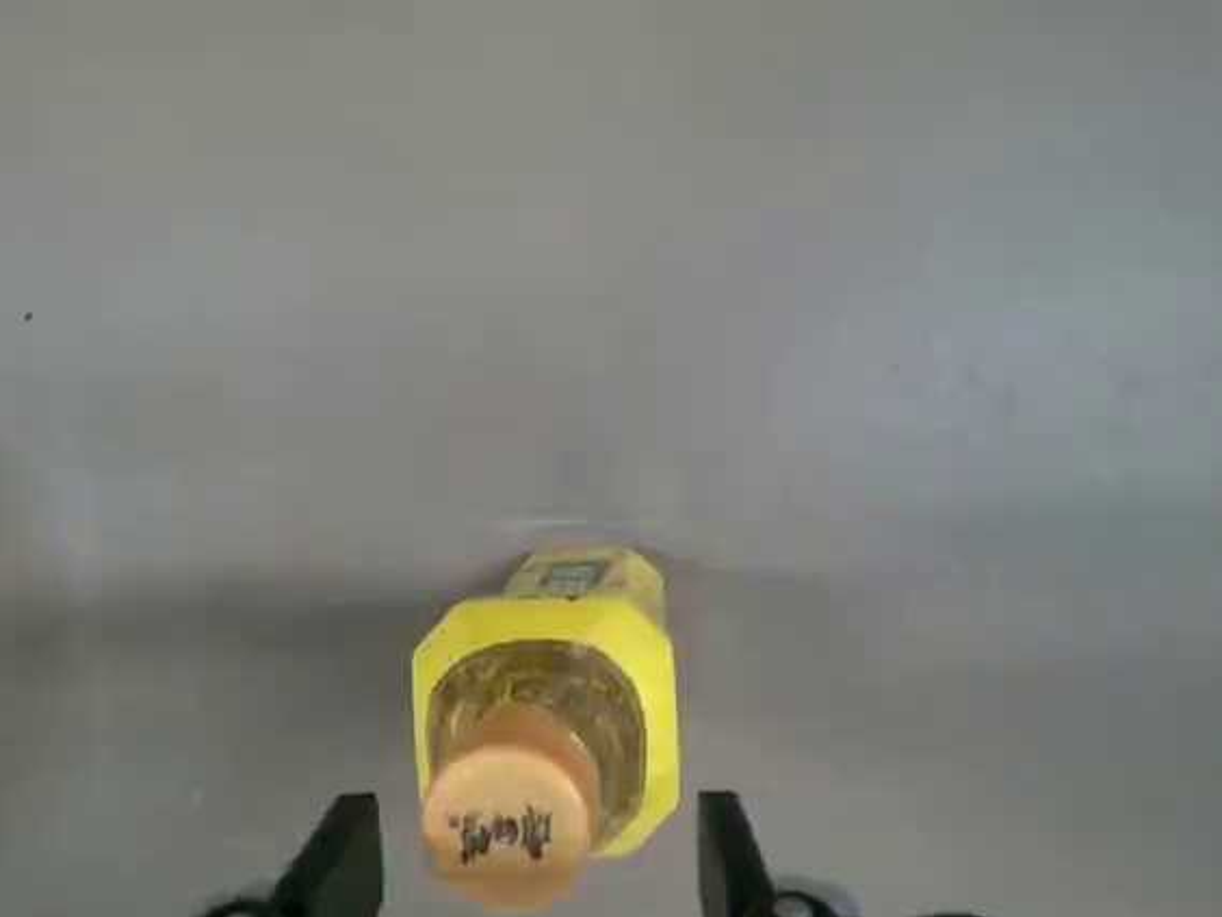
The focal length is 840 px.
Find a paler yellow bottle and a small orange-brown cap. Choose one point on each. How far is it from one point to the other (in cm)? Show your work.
Paler yellow bottle: pixel (547, 716), depth ≈ 14.9 cm
Small orange-brown cap: pixel (512, 803), depth ≈ 13.5 cm
Gap in the image plane ≈ 1.2 cm
Depth gap = 14.9 − 13.5 = 1.4 cm
Total distance = √(gap in the image plane² + depth gap²) = √(1.2² + 1.4²) = 1.8 cm
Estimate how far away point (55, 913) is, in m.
0.36
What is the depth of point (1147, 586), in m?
0.34
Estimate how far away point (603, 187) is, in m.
0.34
